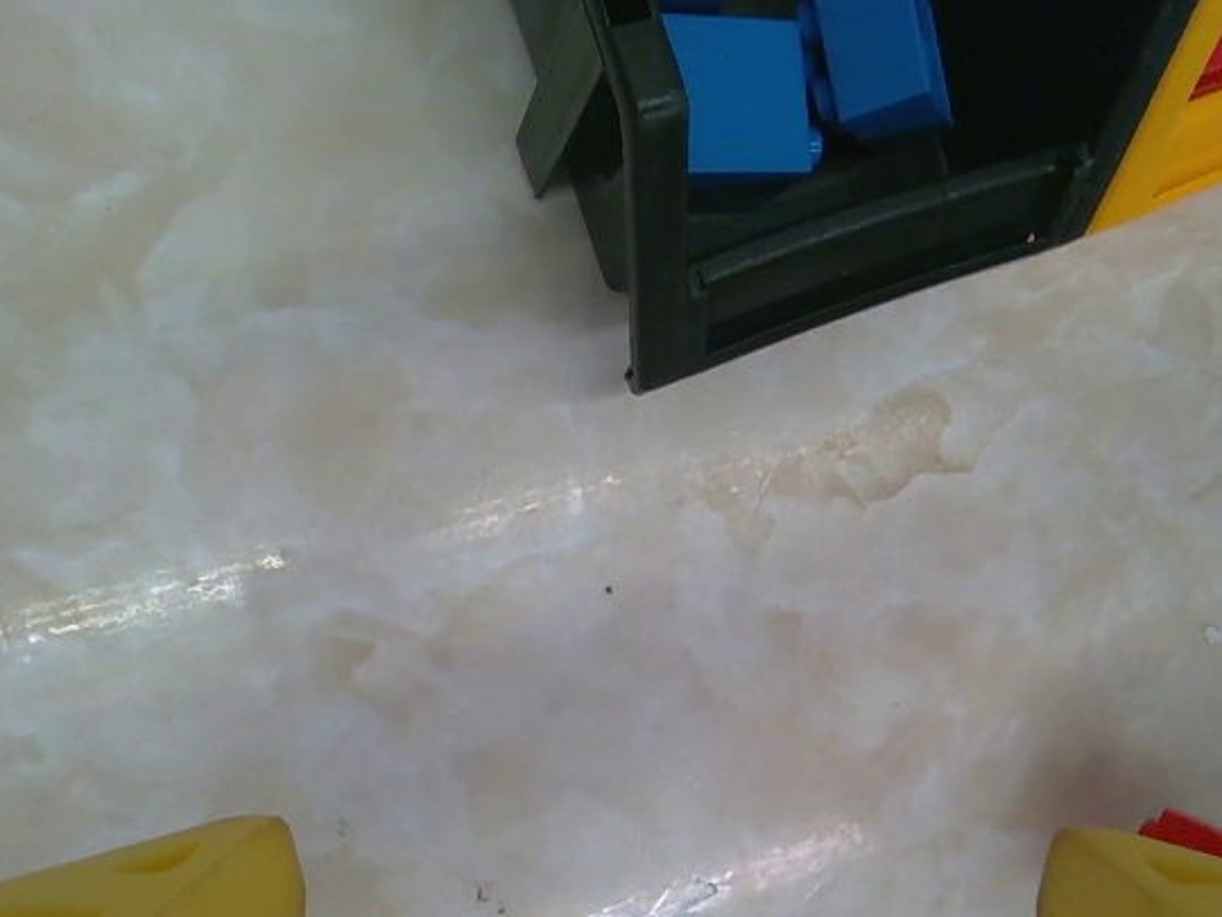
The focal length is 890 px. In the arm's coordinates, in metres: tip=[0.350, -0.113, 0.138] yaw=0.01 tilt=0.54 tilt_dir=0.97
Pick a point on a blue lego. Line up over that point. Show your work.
Blue lego: at (883, 78)
Where the gripper would land: (500, 677)
Offset right in the picture ≈ 0.071 m
Offset up in the picture ≈ 0.129 m
Picture right, in the arm's axes = (cos(yaw), sin(yaw)) = (cos(0.01), sin(0.01)) = (1.000, 0.010)
Picture up, in the arm's axes = (-sin(yaw), cos(yaw)) = (-0.010, 1.000)
Move = offset right * picture right + offset up * picture up = 0.071 * (1.000, 0.010) + 0.129 * (-0.010, 1.000) = (0.070, 0.130) m
Target = tip + move = (0.350, -0.113) + (0.070, 0.130) = (0.420, 0.017) m
Distance to move = sqrt(0.070^2 + 0.130^2) = 0.148 m
Lined up already (within 0.02 m)? 0.148 >= 0.02, so no
